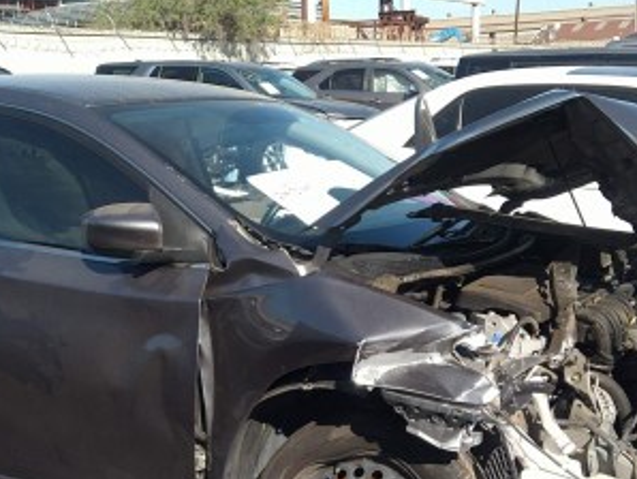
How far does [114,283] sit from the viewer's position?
3641 millimetres

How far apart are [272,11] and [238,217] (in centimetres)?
3570

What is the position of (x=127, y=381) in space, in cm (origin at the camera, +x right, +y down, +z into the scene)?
(-64, 48, 360)

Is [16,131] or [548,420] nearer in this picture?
[548,420]

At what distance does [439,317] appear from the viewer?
10.6 feet

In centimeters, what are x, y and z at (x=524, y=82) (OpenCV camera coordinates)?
(149, -113, 807)

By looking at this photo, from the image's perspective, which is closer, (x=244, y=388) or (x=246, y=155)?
(x=244, y=388)

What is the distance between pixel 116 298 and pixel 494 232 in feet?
4.62

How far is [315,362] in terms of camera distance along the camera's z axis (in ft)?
10.8

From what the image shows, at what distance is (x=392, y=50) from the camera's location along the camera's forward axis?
3785 cm

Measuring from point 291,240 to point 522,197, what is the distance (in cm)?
87

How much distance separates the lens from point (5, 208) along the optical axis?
157 inches

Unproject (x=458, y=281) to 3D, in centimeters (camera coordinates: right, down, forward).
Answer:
(47, 14, 368)

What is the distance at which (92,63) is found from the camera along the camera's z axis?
91.2 ft

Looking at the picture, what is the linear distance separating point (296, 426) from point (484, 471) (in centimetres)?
65

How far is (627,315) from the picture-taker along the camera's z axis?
3755mm

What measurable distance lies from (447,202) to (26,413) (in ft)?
6.22

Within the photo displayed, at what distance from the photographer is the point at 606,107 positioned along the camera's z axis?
327 cm

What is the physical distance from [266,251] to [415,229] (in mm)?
796

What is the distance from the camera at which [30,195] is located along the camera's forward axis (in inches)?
156
